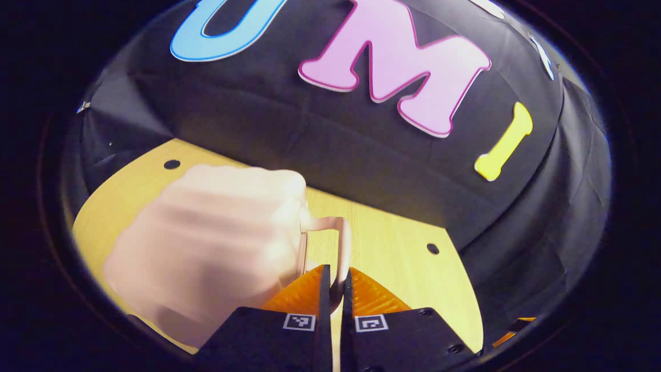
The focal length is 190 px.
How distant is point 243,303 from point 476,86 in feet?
1.81

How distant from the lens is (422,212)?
0.58m

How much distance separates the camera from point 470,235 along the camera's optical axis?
64.6 cm

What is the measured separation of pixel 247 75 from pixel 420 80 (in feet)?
1.13

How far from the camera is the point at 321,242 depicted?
1.430 ft

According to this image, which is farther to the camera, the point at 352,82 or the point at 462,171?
the point at 462,171

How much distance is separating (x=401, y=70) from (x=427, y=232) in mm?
614

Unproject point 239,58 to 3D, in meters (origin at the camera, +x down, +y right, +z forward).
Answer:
(-0.290, -0.188, 0.250)

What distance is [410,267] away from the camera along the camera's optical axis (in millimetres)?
447

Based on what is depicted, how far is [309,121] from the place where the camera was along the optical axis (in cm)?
36.9

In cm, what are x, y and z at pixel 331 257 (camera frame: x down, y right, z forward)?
(19.5, 0.2, 41.0)

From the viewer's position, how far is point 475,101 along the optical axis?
0.28m

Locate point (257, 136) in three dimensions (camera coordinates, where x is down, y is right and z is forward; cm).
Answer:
(-13.8, -18.0, 41.2)

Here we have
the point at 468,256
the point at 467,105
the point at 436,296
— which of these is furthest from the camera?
the point at 468,256

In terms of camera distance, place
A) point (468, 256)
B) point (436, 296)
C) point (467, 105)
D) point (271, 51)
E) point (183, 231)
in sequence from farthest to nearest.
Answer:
1. point (468, 256)
2. point (436, 296)
3. point (467, 105)
4. point (271, 51)
5. point (183, 231)

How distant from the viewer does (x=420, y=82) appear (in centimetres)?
27.1

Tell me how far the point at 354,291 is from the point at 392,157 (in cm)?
37.9

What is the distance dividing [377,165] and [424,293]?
422 mm

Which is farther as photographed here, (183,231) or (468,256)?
(468,256)

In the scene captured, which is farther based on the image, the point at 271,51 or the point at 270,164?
the point at 270,164

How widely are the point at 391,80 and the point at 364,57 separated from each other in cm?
7.2

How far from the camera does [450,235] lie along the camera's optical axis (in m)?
0.67

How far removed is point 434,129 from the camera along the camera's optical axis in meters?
0.34
